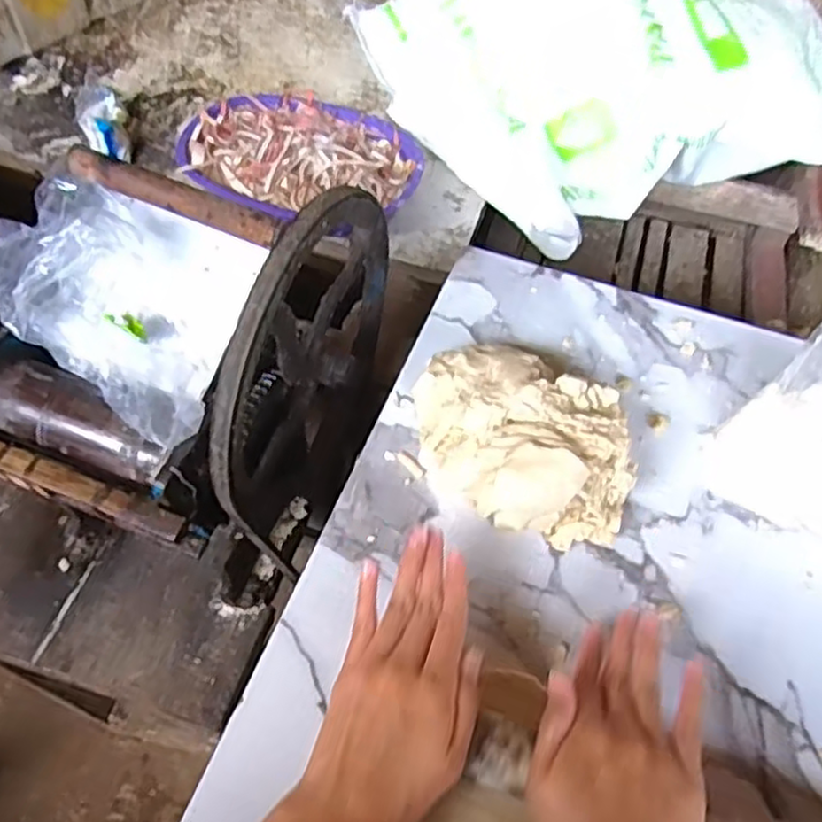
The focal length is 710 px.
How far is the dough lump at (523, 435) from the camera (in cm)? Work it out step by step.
Edges: (418, 446), (631, 446)
Physical size ≈ 14.5 cm
Apparent size = 631 − 418 = 213 px
Depth = focal length × physical size / apparent size = 710 × 14.5 / 213 = 48.3 cm
